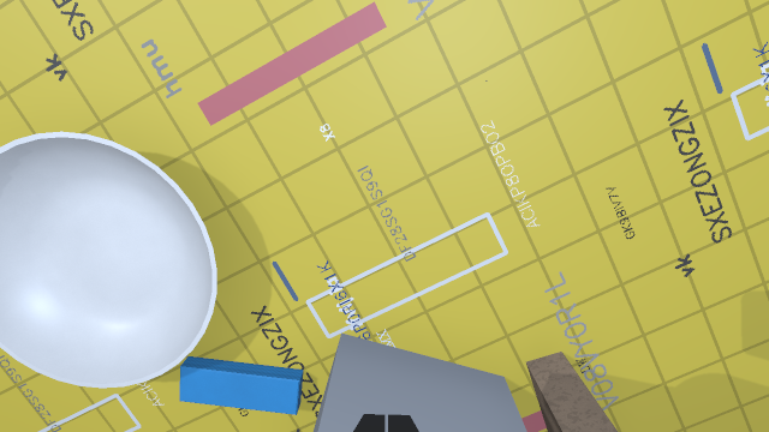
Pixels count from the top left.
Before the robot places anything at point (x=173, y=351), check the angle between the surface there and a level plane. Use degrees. 54°.
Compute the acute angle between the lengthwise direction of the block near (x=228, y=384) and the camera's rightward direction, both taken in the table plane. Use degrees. 7°.
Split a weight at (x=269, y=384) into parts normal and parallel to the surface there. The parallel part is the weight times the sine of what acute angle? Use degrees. 1°.
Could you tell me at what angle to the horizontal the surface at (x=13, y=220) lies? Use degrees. 36°.
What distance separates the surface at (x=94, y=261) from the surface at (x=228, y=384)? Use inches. 5 in.
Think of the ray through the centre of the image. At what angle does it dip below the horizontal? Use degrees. 77°.
